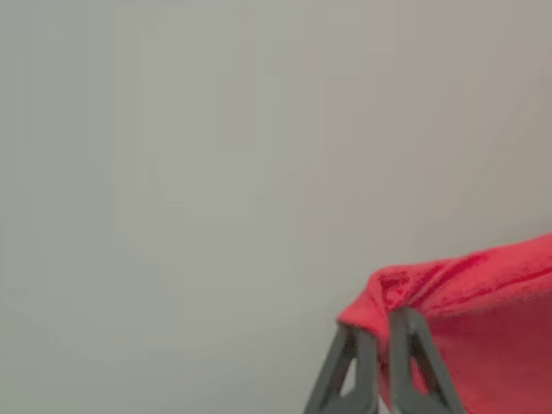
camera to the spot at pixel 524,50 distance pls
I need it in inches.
approx. 13.9 in
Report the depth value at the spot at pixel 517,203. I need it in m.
approx. 0.402 m
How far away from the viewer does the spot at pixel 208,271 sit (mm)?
approx. 405 mm
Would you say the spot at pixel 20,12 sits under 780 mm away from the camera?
yes
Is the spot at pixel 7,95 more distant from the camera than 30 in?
no
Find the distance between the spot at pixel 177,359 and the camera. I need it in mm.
approx. 436 mm
